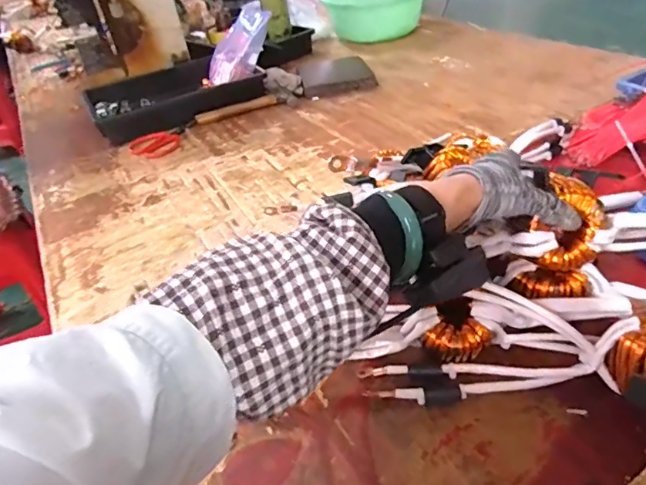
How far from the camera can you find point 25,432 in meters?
0.164

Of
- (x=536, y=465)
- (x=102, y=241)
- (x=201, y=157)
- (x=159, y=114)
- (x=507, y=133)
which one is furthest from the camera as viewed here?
(x=159, y=114)

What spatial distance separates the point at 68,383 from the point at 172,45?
1.117m

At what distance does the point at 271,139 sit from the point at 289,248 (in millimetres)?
658

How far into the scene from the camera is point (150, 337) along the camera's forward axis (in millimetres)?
211

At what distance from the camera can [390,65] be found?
114.6 cm

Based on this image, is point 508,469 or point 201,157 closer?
point 508,469

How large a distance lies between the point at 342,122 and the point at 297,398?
0.732 meters

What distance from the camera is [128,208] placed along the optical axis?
76.1cm

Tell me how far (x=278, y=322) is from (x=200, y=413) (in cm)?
5.9

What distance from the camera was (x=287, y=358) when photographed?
9.66 inches

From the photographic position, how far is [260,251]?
26.8 centimetres

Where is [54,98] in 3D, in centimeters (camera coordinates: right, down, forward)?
(-72.5, -39.0, 128.4)

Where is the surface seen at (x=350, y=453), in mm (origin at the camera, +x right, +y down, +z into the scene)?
(24, 180, 406)

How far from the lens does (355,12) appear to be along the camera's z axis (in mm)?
1308

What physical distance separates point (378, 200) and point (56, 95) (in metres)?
1.287

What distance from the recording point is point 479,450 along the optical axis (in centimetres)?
39.3

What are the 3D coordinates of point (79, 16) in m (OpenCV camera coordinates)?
(-0.583, -0.541, 1.130)

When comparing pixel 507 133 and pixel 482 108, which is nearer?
pixel 507 133

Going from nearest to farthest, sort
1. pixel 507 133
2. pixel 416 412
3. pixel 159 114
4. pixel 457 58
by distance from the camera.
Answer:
pixel 416 412 < pixel 507 133 < pixel 159 114 < pixel 457 58

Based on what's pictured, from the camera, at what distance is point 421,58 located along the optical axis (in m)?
1.173

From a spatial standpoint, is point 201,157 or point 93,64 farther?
point 93,64

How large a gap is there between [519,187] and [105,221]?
0.612m
